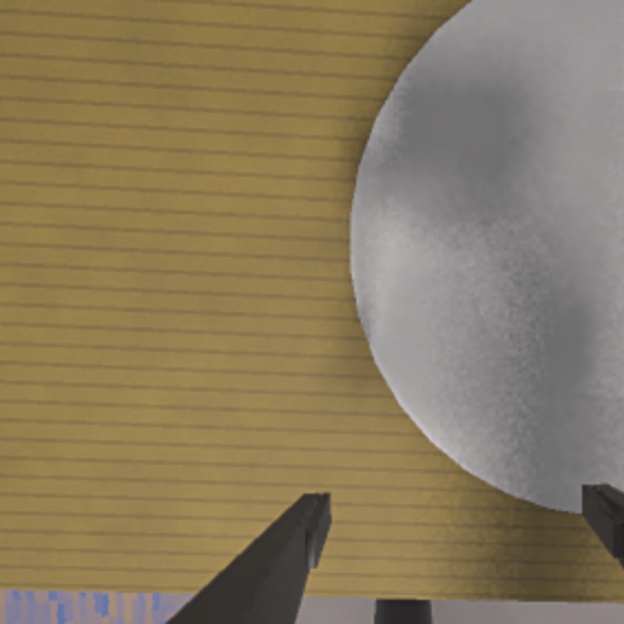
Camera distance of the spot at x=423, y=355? 0.188 m
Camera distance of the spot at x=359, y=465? 0.210 m
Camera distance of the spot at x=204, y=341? 0.220 m
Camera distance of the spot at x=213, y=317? 0.218 m
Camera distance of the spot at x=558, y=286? 0.182 m
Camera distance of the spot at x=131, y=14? 0.213 m
